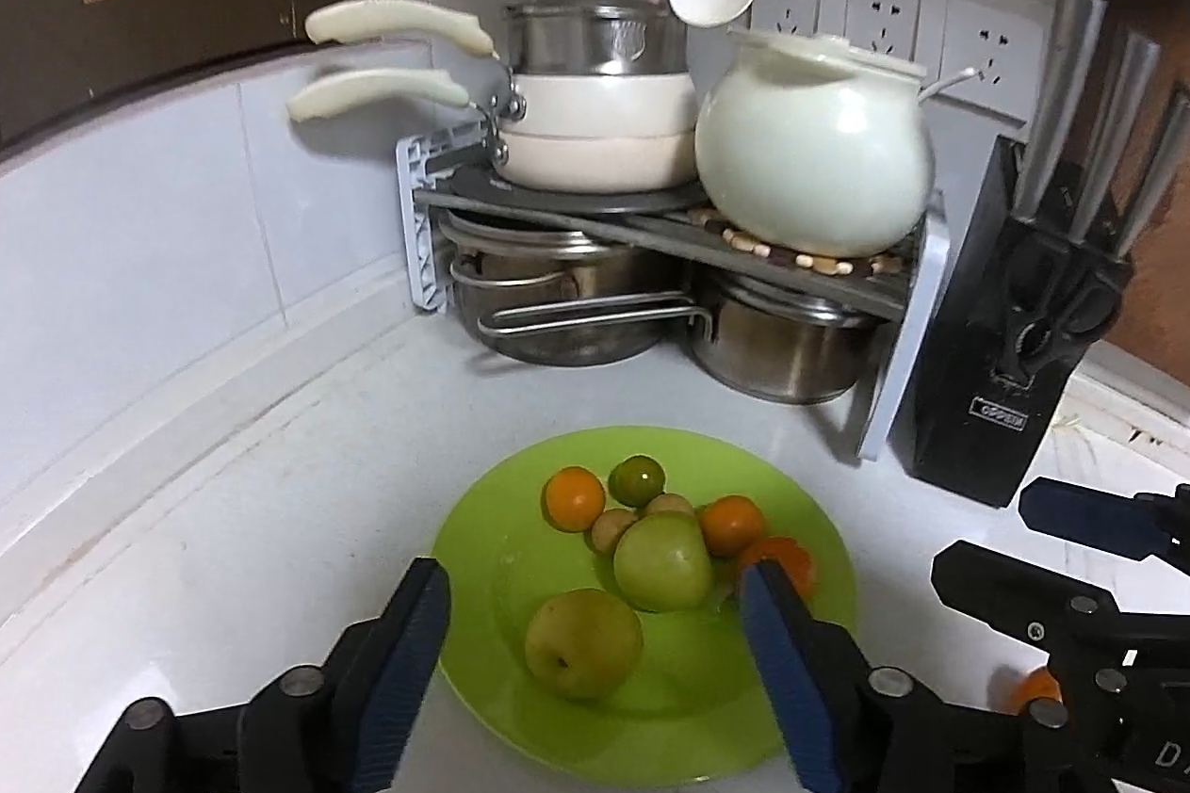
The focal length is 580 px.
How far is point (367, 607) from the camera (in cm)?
27.6
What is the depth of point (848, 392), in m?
0.44
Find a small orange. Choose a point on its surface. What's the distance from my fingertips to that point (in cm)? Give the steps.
Where the fingertips would meet: pixel (594, 571), depth ≈ 13.1 cm
Small orange: pixel (573, 493), depth ≈ 30.4 cm
Forward = object depth - fingertip depth = 30.4 - 13.1 = 17.3 cm
Right of the fingertips ≈ -1.1 cm
Down from the fingertips ≈ 0.4 cm
Straight-line distance = √(forward² + right² + down²) = √(17.3² + (-1.1)² + 0.4²) = 17.3 cm
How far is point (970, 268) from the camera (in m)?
0.31
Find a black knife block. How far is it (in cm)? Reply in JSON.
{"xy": [976, 425], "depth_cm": 31.8}
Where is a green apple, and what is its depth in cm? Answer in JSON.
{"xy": [583, 642], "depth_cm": 21.9}
